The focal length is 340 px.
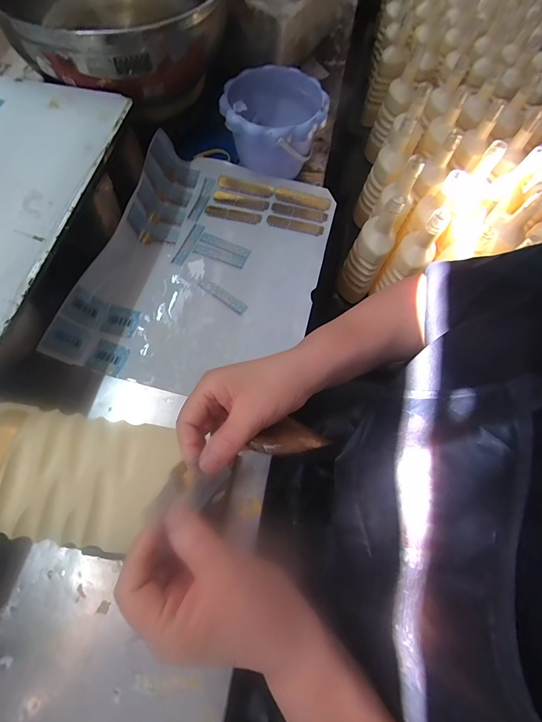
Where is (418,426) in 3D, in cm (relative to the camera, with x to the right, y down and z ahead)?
(11.3, 5.0, 26.0)

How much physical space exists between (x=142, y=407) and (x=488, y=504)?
14.79 inches

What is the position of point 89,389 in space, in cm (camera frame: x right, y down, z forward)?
(-23.3, 3.7, 43.8)

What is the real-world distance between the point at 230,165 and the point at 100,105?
196 millimetres

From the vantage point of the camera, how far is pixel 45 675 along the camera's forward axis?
1.114 ft

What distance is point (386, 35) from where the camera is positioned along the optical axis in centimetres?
111.6

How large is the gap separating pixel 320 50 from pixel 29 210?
731mm

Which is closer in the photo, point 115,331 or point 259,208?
point 115,331

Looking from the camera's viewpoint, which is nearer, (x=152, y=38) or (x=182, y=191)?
(x=152, y=38)

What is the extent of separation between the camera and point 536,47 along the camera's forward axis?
94.7 centimetres

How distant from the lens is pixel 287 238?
0.55m

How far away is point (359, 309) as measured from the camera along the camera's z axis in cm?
34.3

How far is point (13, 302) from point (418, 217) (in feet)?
2.29

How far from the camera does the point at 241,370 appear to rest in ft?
0.92

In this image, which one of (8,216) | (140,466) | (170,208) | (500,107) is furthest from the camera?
(500,107)

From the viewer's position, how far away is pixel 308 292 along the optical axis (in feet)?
1.67

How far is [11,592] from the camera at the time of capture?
1.203 feet

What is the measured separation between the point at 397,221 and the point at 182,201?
44.0 cm

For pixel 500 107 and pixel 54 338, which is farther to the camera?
pixel 500 107

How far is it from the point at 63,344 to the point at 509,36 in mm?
1482

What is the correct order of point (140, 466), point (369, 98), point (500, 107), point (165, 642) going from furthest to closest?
point (369, 98)
point (500, 107)
point (140, 466)
point (165, 642)

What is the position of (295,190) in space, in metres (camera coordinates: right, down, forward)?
(0.040, -0.286, 0.570)

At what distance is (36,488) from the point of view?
26.3cm
